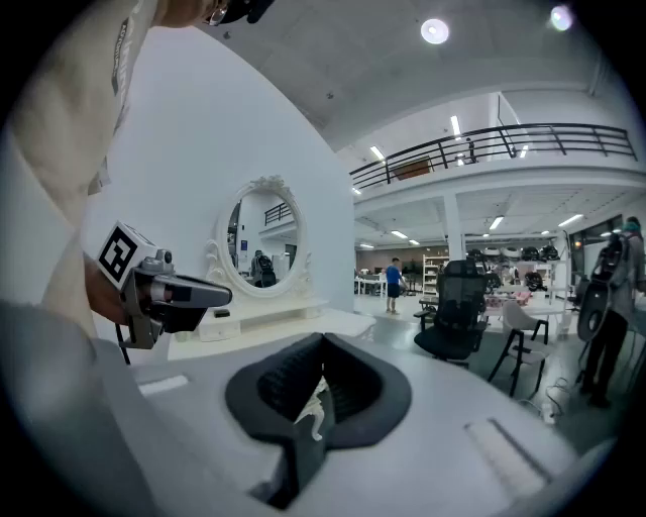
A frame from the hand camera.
Operator: So how much further back is the spot at (417, 217) than the spot at (268, 184), then?
Robot: 284.6 centimeters
Operator: am i right that the spot at (352, 323) is further from camera than the spot at (295, 292)
Robot: no
Operator: How far off is the spot at (450, 342) from whoever took this picture?
Robot: 98.6 centimeters
Operator: What distance is the spot at (401, 255) from the camera at?
Robot: 561.2 centimeters
Operator: What's the camera's distance to the spot at (408, 336)?
Robot: 229.0 centimeters
Operator: How long would a straight line from the spot at (295, 292) to the spot at (408, 336) be?
Robot: 240.9 centimeters
